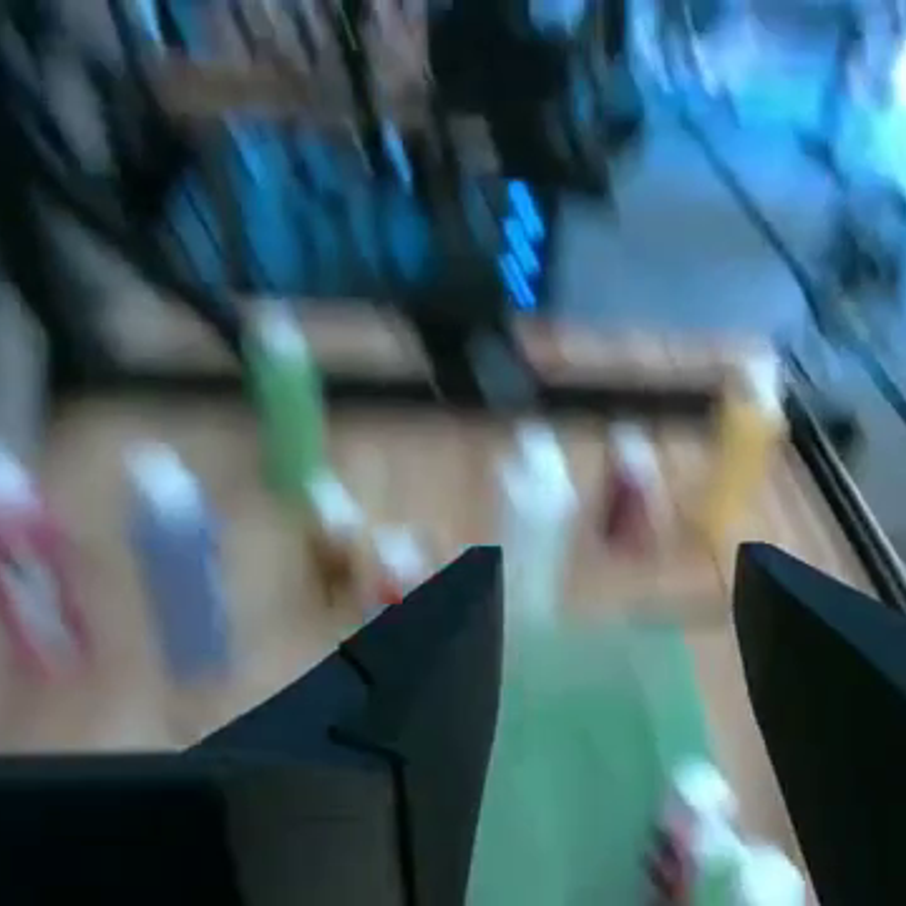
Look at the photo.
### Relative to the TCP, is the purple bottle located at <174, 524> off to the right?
no

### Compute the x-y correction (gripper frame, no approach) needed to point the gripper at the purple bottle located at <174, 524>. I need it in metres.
Left 0.23 m, down 0.15 m.

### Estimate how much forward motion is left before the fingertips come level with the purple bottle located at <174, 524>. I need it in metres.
Roughly 0.33 m.

